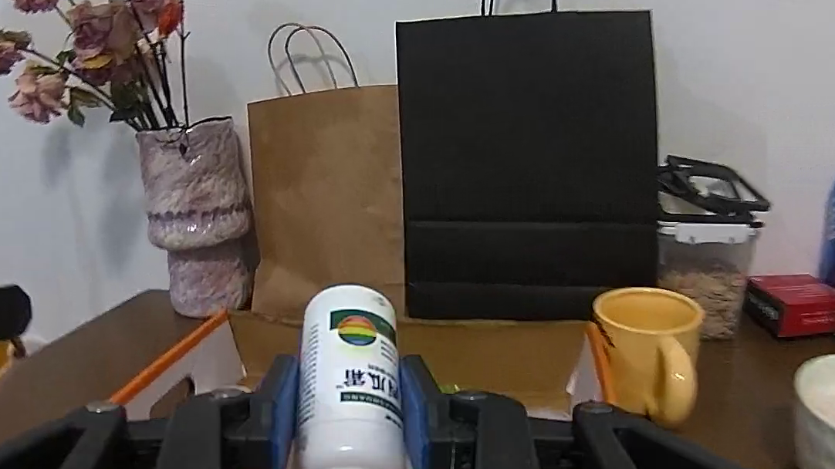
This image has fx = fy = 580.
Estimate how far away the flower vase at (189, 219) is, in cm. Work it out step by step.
Real size ≈ 13.0 cm
Edge pixels: (148, 226), (250, 211)
Size in the image = sqrt((250 - 148)^2 + (226 - 211)^2) = 103 px
Depth = focal length * real size / size in the image = 580 * 13.0 / 103 = 73.2 cm
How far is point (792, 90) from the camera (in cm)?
49.4
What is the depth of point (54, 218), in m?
0.936
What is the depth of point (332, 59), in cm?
68.0
